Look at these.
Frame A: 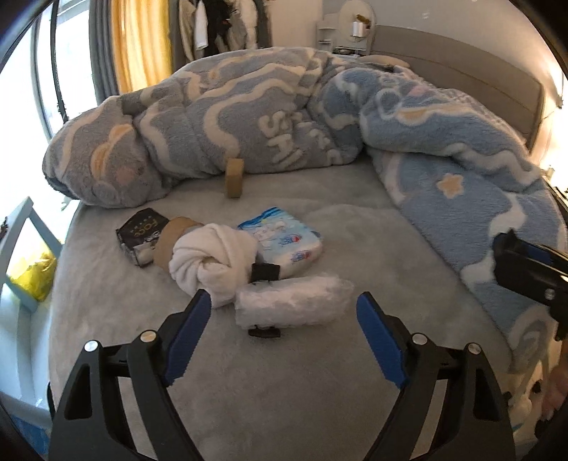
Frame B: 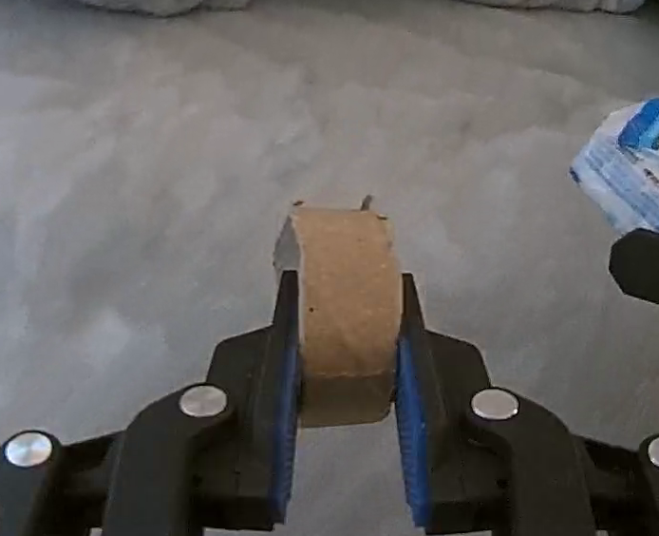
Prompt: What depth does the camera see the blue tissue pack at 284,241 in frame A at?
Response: Depth: 17.7 cm.

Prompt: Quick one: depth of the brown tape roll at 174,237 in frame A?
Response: I'd say 15.9 cm.

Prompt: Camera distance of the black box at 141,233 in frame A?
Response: 19.0 cm from the camera.

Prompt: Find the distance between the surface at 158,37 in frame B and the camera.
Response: It's roughly 26.7 cm from the lens.

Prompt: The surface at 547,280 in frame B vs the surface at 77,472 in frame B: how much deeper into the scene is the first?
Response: 14.0 cm.

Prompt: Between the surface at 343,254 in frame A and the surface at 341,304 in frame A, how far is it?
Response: ~7.2 cm

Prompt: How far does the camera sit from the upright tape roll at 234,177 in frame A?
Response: Close to 23.1 cm.

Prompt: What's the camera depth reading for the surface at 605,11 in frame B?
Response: Roughly 36.8 cm.

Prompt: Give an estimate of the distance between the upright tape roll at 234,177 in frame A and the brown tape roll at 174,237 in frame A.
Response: Estimated: 10.3 cm.

